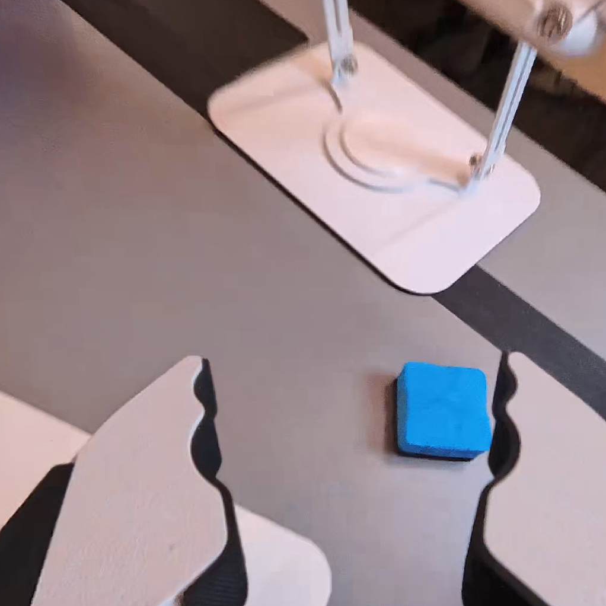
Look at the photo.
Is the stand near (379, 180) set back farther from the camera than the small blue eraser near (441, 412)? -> Yes.
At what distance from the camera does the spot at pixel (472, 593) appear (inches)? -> ~2.6 in.
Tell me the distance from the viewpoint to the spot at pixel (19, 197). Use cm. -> ~33.2 cm.
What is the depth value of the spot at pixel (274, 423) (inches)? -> ~10.2 in.
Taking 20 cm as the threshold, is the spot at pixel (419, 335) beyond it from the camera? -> Yes.
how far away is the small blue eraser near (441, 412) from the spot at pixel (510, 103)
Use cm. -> ~18.5 cm.
